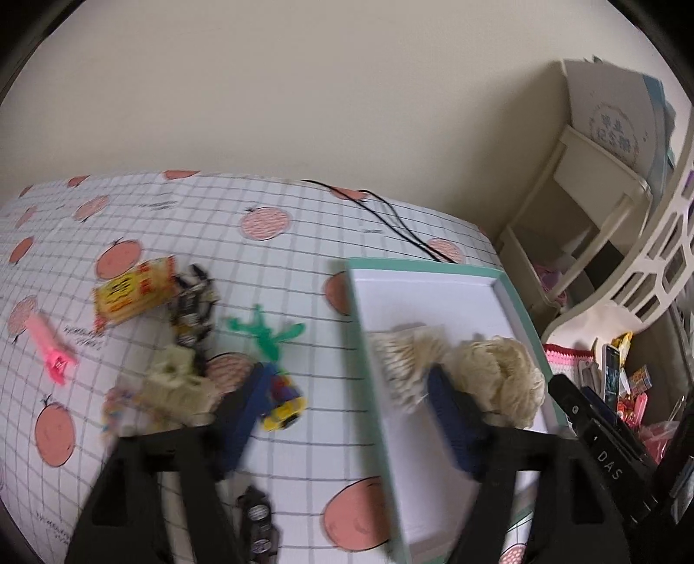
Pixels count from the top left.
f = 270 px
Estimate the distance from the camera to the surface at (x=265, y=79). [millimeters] 279 millimetres
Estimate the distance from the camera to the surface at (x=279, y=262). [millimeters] 276 millimetres
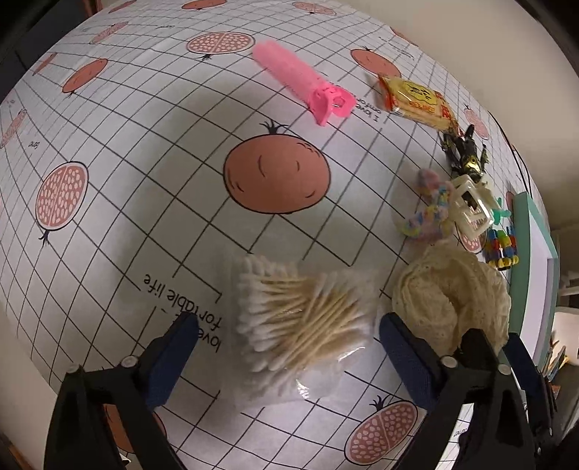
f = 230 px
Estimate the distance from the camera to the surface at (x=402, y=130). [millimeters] 175 millimetres
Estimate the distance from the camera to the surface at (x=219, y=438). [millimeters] 94 millimetres
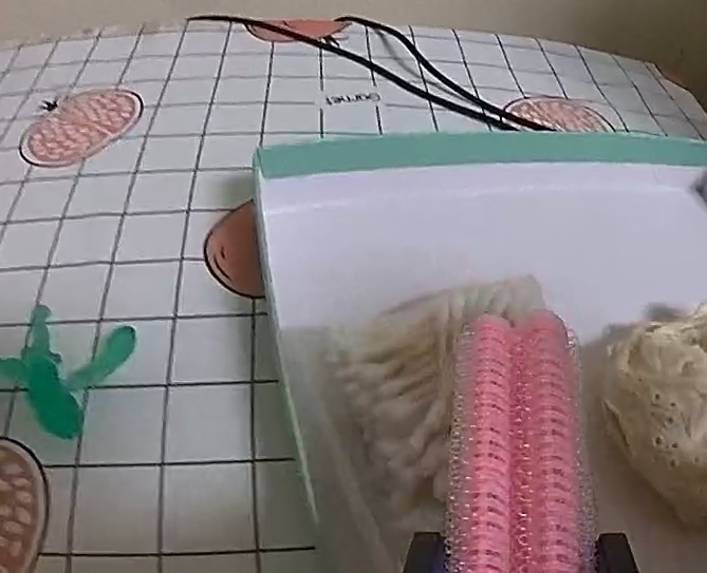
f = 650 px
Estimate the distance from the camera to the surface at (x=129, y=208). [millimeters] 261 millimetres
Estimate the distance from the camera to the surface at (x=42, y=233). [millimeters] 250 millimetres
